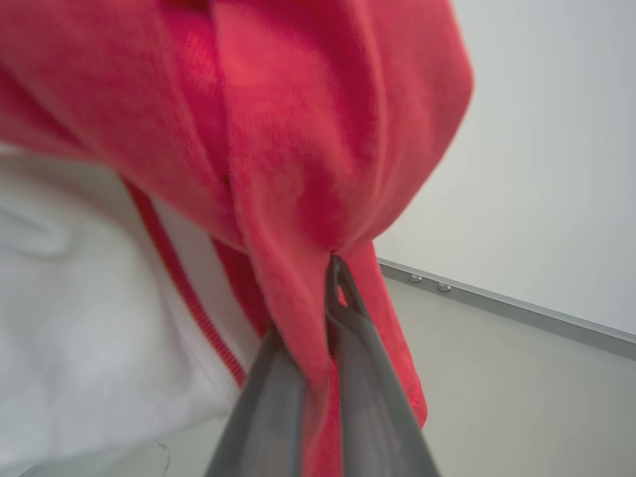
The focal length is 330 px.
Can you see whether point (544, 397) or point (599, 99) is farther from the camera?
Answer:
Point (544, 397).
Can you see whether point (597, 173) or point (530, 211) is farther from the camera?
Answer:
Point (530, 211).
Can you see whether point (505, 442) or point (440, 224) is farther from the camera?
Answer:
Point (440, 224).
